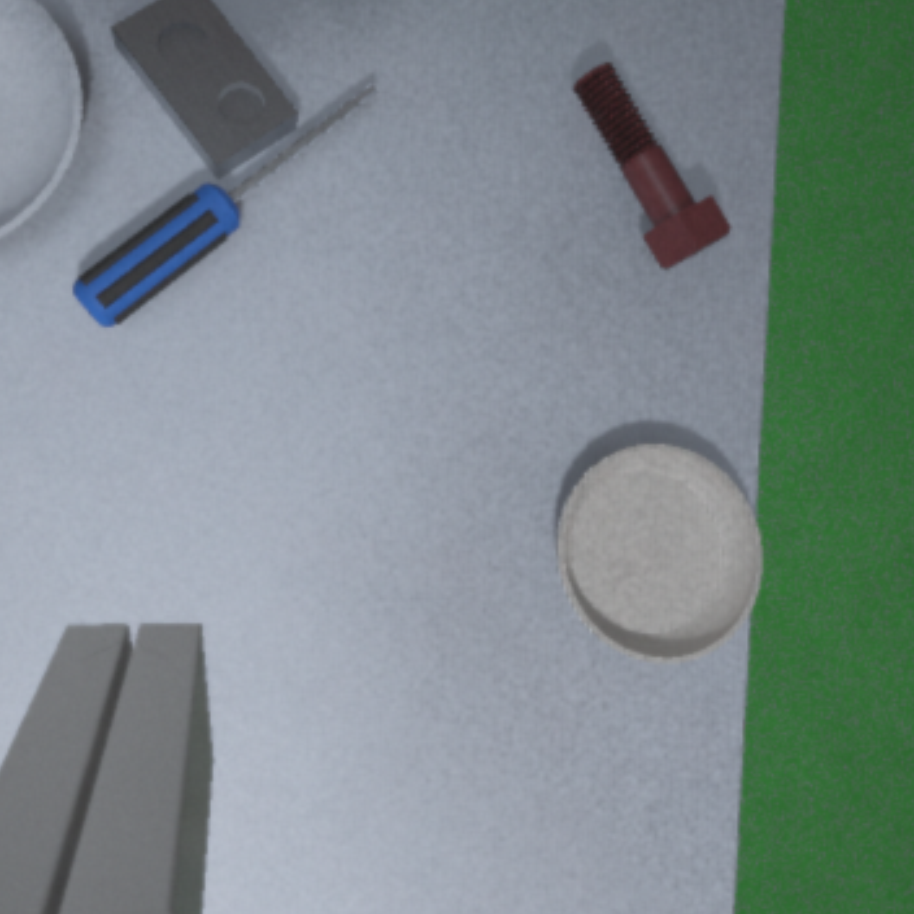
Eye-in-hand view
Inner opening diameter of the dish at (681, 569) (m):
0.08 m
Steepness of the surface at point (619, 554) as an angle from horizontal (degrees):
0°
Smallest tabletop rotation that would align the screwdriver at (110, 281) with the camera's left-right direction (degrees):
43°
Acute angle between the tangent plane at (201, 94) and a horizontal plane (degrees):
0°
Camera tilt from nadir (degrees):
14°
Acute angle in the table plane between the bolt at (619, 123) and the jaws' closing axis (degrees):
61°
